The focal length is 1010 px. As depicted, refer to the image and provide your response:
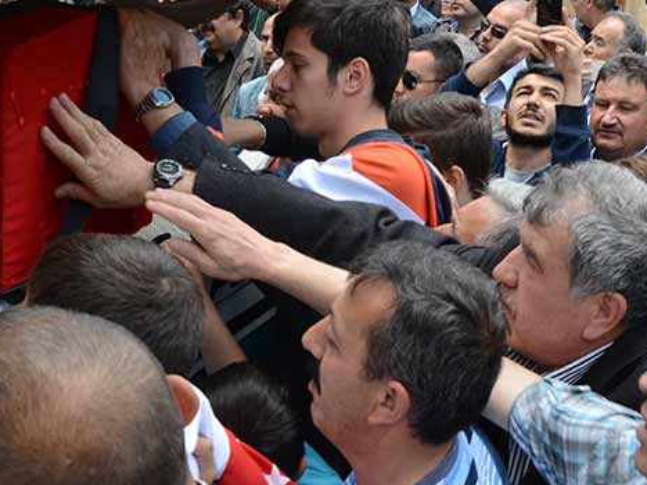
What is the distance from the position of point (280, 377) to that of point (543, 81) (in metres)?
2.16

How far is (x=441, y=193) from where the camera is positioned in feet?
8.70

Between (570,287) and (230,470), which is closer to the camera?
(230,470)

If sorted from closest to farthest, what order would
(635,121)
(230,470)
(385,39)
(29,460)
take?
(29,460)
(230,470)
(385,39)
(635,121)

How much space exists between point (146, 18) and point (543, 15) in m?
2.28

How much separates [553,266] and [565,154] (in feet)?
5.94

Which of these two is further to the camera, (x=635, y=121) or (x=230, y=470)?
(x=635, y=121)

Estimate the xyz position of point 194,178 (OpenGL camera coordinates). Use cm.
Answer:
(-26, 13, -205)

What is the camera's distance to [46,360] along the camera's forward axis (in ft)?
3.49

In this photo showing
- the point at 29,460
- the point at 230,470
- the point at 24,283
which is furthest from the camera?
the point at 24,283

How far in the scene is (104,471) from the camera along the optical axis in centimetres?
104

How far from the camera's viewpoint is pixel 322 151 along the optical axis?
103 inches

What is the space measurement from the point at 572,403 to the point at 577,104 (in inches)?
82.8

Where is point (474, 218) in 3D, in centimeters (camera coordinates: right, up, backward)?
(40, 6, -274)

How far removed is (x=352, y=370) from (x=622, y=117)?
303 centimetres

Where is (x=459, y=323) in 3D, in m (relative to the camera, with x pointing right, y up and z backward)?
(0.21, -0.13, -1.60)

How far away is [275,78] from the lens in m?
2.58

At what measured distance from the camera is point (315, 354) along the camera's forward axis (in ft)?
5.74

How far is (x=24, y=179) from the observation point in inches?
68.7

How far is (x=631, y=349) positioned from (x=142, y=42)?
1140 mm

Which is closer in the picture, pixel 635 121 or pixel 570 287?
pixel 570 287

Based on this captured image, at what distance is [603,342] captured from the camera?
1.99 meters

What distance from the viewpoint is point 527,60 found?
15.5ft
